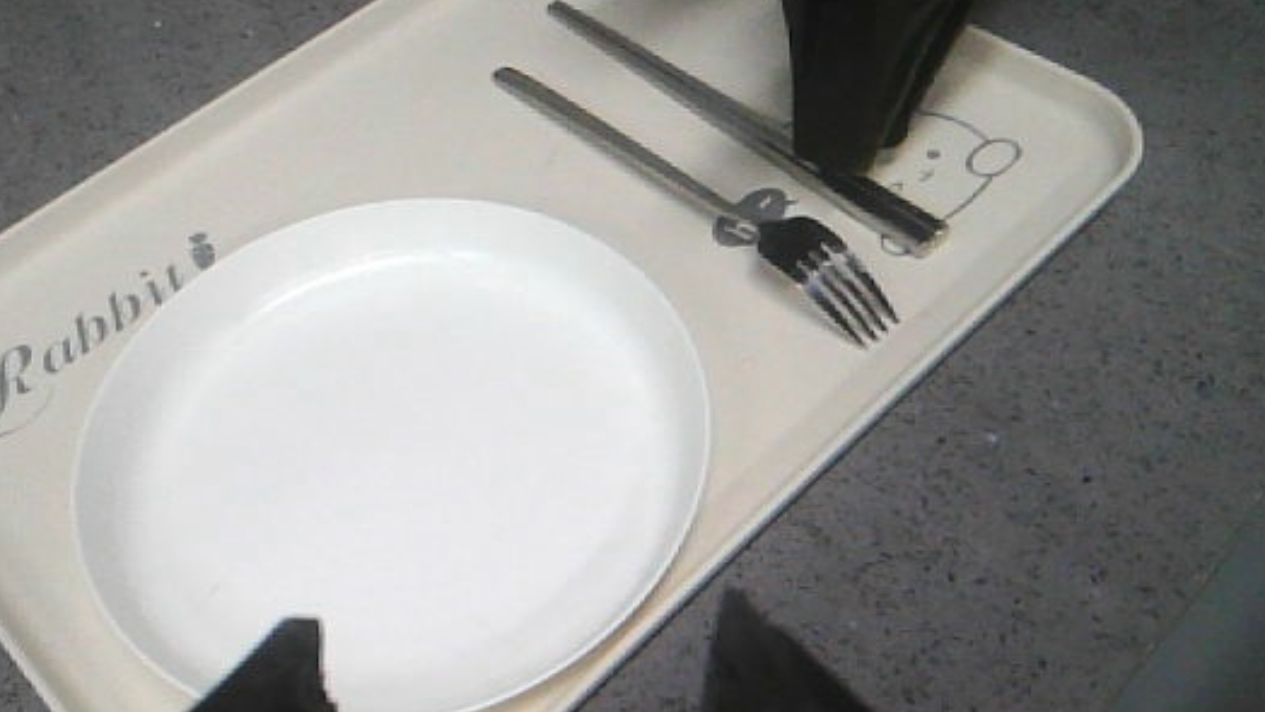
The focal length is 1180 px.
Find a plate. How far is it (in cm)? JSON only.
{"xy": [397, 450], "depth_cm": 35.9}
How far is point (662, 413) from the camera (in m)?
0.352
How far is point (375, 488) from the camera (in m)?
0.352
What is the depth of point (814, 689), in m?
0.100
